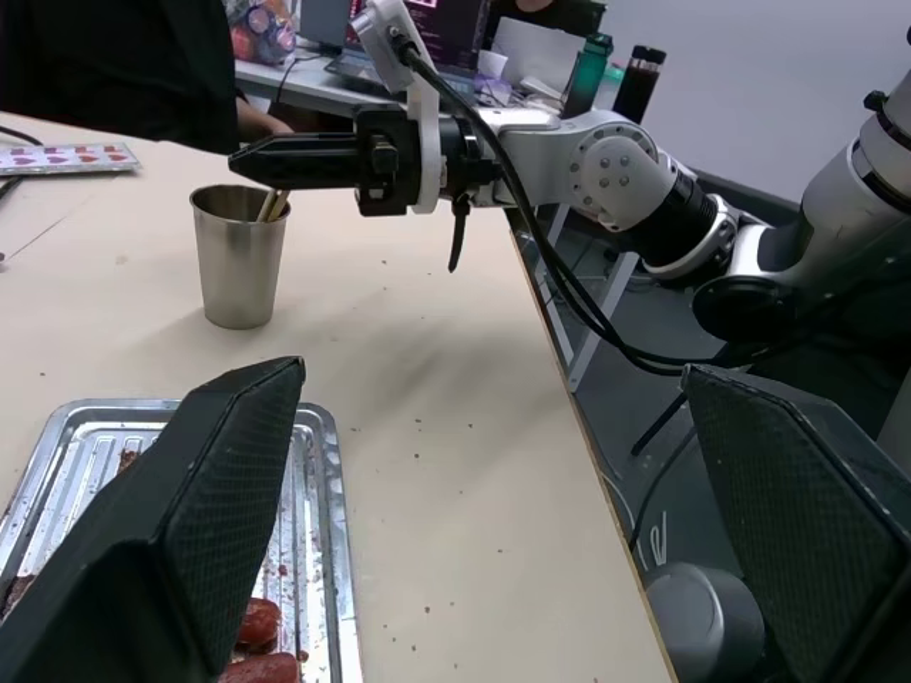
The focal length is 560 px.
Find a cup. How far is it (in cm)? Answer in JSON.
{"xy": [238, 249], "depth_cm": 35.4}
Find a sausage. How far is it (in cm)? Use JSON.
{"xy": [261, 619], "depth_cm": 21.1}
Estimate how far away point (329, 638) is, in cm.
21.6
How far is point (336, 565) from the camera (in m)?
0.241
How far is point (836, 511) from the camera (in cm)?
6.4
